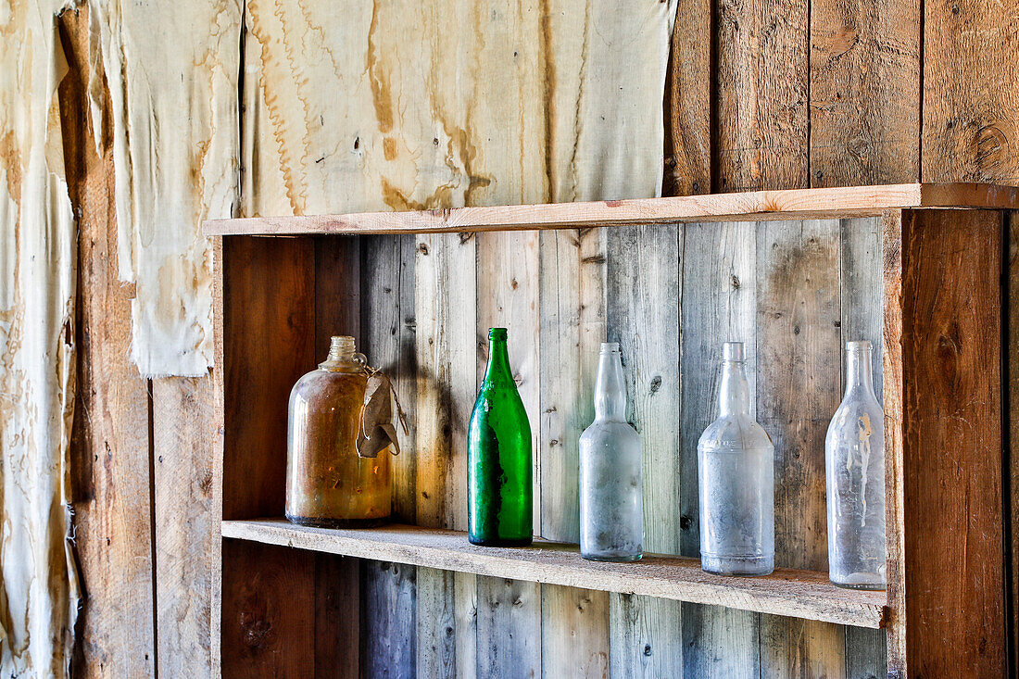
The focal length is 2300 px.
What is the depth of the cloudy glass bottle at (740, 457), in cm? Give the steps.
Opposite edges: (733, 341), (737, 574)
Physical size ≈ 32.1 cm
Size in the image = √((737 − 733)² + (574 − 341)²) = 233 px
Distance from the camera = focal length × physical size / size in the image = 2300 × 32.1 / 233 = 316.9 cm
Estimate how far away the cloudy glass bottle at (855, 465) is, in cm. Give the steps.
Opposite edges: (852, 341), (857, 588)
Physical size ≈ 33.2 cm
Size in the image = √((857 − 852)² + (588 − 341)²) = 247 px
Distance from the camera = focal length × physical size / size in the image = 2300 × 33.2 / 247 = 309.1 cm
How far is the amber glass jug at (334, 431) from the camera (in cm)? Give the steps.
Opposite edges: (339, 335), (338, 526)
Physical size ≈ 28.6 cm
Size in the image = √((339 − 338)² + (526 − 335)²) = 191 px
Distance from the camera = focal length × physical size / size in the image = 2300 × 28.6 / 191 = 344.4 cm
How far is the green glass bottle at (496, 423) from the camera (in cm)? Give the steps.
Opposite edges: (500, 328), (500, 546)
Physical size ≈ 31.9 cm
Size in the image = 546 − 328 = 218 px
Distance from the camera = focal length × physical size / size in the image = 2300 × 31.9 / 218 = 336.6 cm
